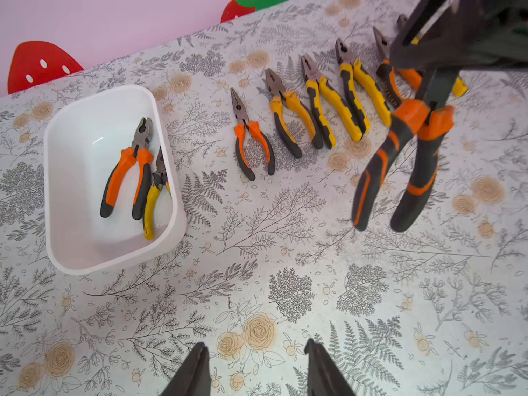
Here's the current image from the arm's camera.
lateral correction for the yellow-and-black-handled long-nose pliers at (318, 85)	Right
Euclidean distance to the orange-and-black-handled combination pliers at (136, 153) from fingertips	0.356 metres
